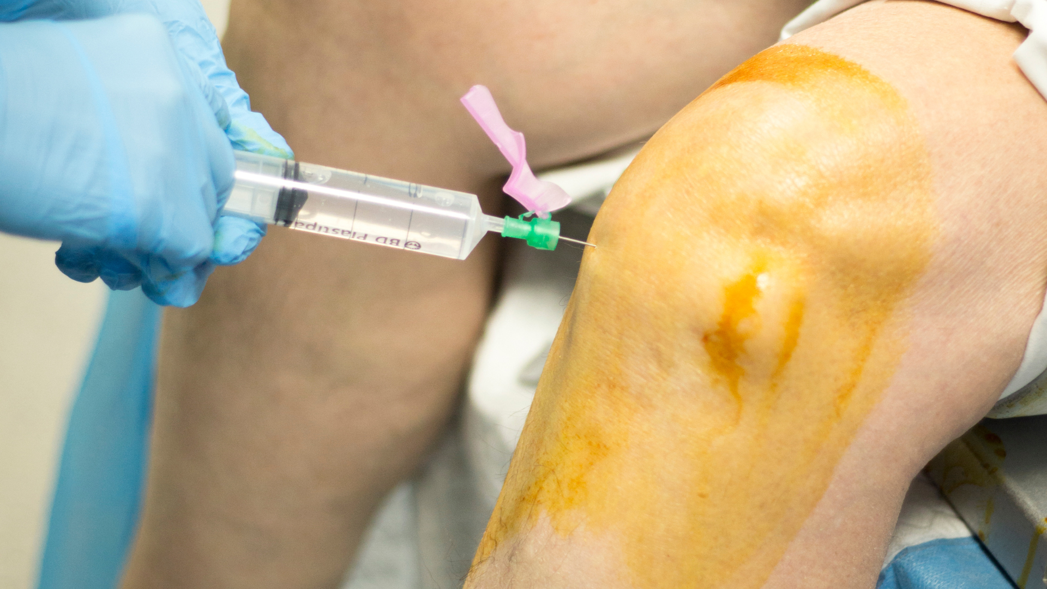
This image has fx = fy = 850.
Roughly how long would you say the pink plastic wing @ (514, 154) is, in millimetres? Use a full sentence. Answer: The estimated length of the pink plastic wing @ (514, 154) is 41 millimetres.
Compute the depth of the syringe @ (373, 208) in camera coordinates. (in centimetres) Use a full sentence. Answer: In this image, the depth of the syringe @ (373, 208) is roughly 25 centimetres.
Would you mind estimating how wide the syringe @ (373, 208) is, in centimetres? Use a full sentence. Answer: Side to side, the width of the syringe @ (373, 208) is about 2 centimetres.
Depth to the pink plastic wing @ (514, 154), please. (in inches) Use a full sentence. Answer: The pink plastic wing @ (514, 154) is at a depth of 10 inches.
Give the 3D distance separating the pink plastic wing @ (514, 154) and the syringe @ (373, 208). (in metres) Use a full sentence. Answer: The vector from the pink plastic wing @ (514, 154) to the syringe @ (373, 208) has a length of 0.05 metres.
